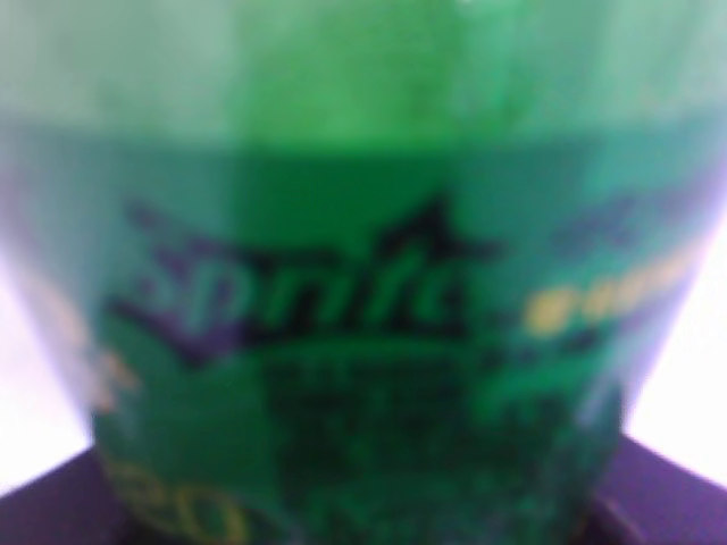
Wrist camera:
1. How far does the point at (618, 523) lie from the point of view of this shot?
~2.2 inches
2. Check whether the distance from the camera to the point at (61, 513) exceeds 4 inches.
no
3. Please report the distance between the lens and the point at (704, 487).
~2.5 inches
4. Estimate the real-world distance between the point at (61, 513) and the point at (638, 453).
~2.7 inches
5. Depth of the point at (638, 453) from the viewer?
~2.9 inches
